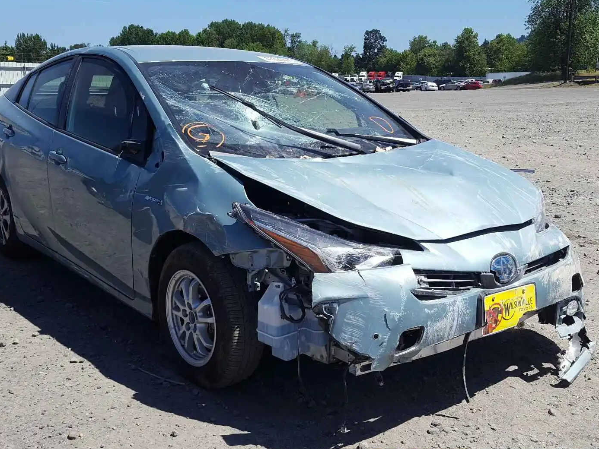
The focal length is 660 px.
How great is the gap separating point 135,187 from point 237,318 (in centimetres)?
105

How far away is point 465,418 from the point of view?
10.6 feet

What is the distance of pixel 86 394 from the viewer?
3455 millimetres

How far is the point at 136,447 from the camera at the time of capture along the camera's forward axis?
2966 mm

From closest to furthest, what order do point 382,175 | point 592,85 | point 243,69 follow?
1. point 382,175
2. point 243,69
3. point 592,85

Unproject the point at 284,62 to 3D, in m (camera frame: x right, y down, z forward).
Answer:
(-0.11, -1.20, 4.88)

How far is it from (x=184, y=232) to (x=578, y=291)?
7.06 ft

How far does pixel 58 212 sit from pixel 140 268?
1098 mm

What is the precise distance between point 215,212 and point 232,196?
0.12 metres

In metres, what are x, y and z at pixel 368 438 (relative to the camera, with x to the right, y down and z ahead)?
(0.32, 1.00, 3.07)

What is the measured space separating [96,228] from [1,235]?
7.03 feet

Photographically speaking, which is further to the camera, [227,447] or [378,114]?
[378,114]

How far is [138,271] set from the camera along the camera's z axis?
3727 mm

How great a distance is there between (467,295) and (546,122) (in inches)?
600

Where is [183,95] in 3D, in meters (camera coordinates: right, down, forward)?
(-0.70, -0.78, 3.93)

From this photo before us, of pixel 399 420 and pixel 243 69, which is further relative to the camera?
pixel 243 69

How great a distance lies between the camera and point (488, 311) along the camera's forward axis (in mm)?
3091

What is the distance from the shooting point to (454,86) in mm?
76616

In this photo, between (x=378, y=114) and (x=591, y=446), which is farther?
(x=378, y=114)

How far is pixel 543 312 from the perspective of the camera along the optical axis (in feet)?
11.6

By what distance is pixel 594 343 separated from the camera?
3.81m

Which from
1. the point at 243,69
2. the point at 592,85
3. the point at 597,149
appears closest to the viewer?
the point at 243,69

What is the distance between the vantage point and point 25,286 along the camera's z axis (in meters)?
5.13
